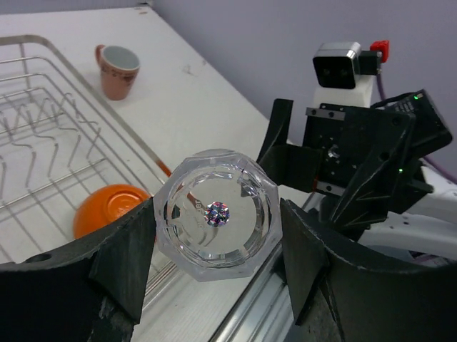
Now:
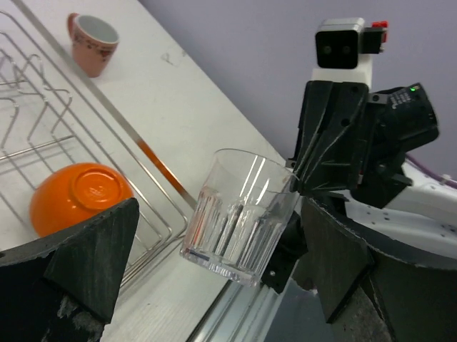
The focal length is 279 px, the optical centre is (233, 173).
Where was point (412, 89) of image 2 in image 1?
[415, 97]
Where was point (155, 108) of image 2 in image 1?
[177, 122]
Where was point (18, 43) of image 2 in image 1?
[56, 79]
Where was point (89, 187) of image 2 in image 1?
[118, 208]
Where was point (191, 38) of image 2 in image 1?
[210, 46]
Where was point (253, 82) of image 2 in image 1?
[271, 84]
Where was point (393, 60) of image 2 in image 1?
[413, 51]
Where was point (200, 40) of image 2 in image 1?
[218, 48]
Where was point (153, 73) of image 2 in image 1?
[174, 87]
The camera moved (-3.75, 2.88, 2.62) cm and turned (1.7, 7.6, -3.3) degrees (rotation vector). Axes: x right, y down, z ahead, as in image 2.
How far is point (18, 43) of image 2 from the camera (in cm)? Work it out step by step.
In image 1: (56, 79)
Lens distortion: small
Without the rotation = (56, 79) rotated by (-1.7, -7.6, 3.3) degrees = (8, 67)
Shift in y = 67 - 43 = 24 px
Pixels from centre = 67 - 173 = -106 px
Depth = (focal length * move down - pixels from centre * move ahead) / shift = (279 * 2.88 - (-106) * 2.62) / 24 = (803.52 - (-277.72)) / 24 = 1081.24 / 24 = 45.1 cm
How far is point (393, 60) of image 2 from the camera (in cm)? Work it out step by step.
In image 1: (413, 51)
Lens distortion: small
Without the rotation = (413, 51) rotated by (-1.7, -7.6, 3.3) degrees = (369, 78)
Shift in x = 369 - 393 = -24 px
Pixels from centre = 369 - 233 = 136 px
Depth = (focal length * move right - pixels from centre * move ahead) / shift = (279 * (-3.75) - 136 * 2.62) / (-24) = (-1046.25 - 356.32) / (-24) = -1402.57 / (-24) = 58.4 cm
